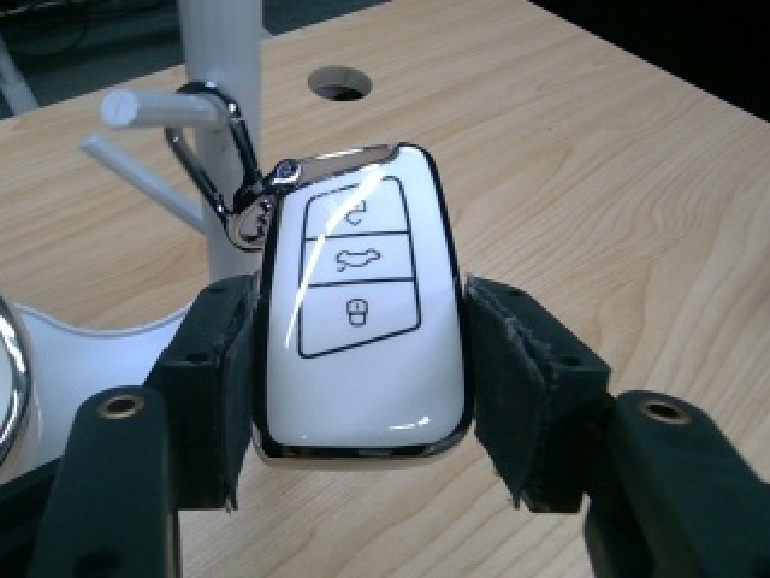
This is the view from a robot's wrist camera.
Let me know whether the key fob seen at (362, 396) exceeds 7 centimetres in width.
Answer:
no
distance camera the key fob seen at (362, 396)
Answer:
It's about 9.4 centimetres away.
